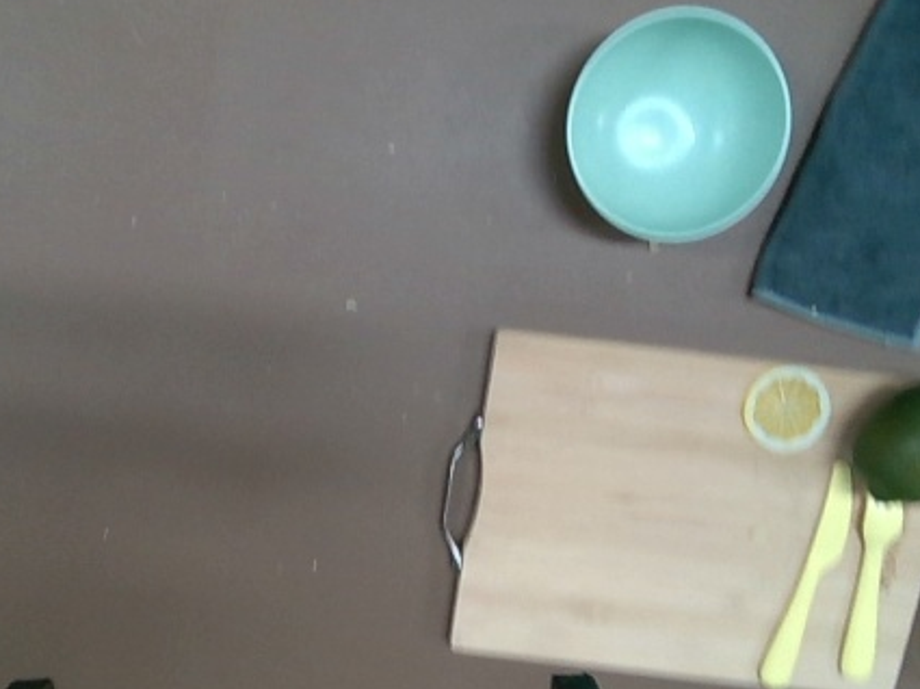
width of the lemon slice: 6.0 centimetres
